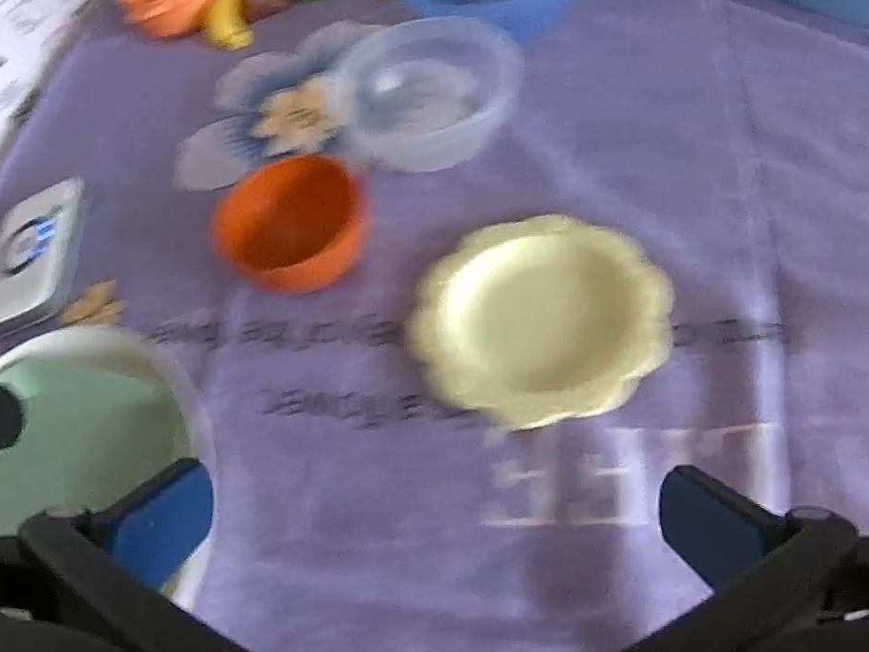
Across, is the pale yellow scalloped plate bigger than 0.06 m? yes
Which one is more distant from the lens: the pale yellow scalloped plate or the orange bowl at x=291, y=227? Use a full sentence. Of the pair the pale yellow scalloped plate and the orange bowl at x=291, y=227, the one farther out is the orange bowl.
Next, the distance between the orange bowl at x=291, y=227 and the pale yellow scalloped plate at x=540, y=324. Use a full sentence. The straight-line distance between the orange bowl at x=291, y=227 and the pale yellow scalloped plate at x=540, y=324 is 0.123 m.
